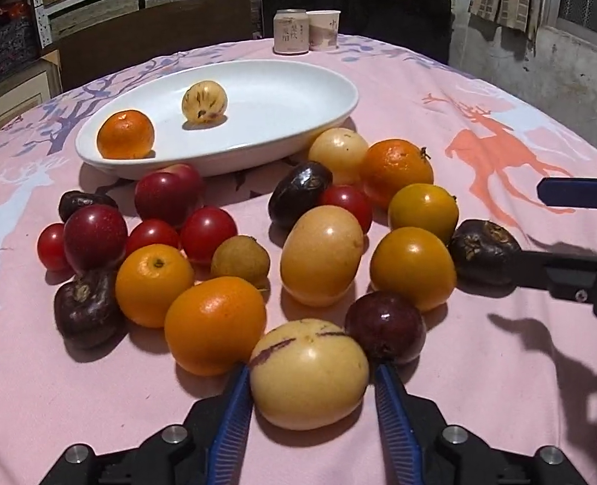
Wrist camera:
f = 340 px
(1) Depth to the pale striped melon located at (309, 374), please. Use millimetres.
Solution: around 93 millimetres
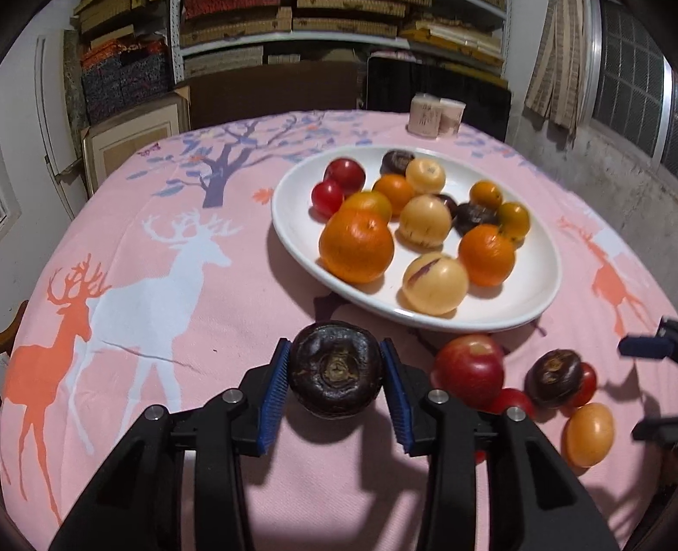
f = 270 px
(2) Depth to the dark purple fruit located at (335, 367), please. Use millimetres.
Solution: around 99 millimetres
